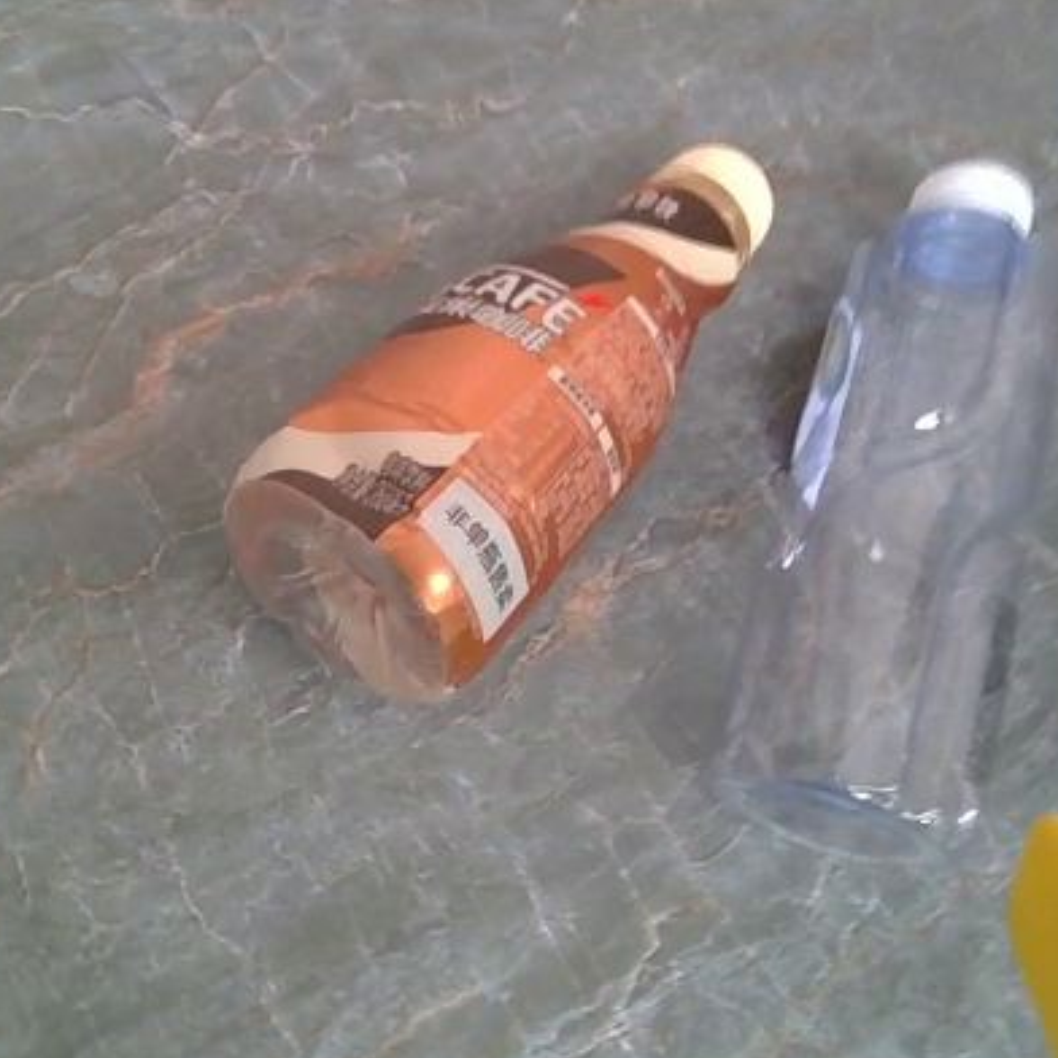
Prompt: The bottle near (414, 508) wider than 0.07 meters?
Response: No

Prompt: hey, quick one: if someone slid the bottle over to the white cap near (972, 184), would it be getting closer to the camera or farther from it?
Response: farther

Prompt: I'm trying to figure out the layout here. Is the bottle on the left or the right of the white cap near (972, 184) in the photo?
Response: left

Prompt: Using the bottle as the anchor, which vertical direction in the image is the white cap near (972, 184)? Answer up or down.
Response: up

